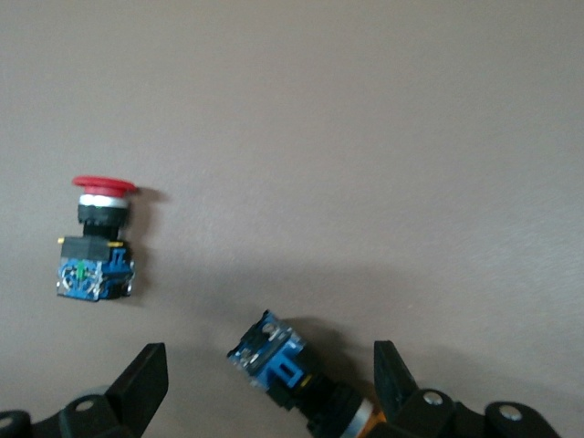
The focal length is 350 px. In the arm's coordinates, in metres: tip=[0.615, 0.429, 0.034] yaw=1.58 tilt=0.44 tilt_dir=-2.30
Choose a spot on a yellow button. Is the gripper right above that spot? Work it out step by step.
Yellow button: pixel (301, 383)
Spot straight below the gripper: (271, 348)
Offset right in the picture ≈ 0.014 m
Offset up in the picture ≈ -0.015 m
Picture right, in the arm's axes = (cos(yaw), sin(yaw)) = (cos(1.58), sin(1.58)) = (-0.009, 1.000)
Picture up, in the arm's axes = (-sin(yaw), cos(yaw)) = (-1.000, -0.009)
Move = offset right * picture right + offset up * picture up = 0.014 * (-0.009, 1.000) + (-0.015) * (-1.000, -0.009) = (0.015, 0.014) m
Target = tip + move = (0.615, 0.429) + (0.015, 0.014) = (0.630, 0.443) m
Length of the move = sqrt(0.015^2 + 0.014^2) = 0.021 m
Lined up (within 0.02 m)? 0.021 >= 0.02, so no
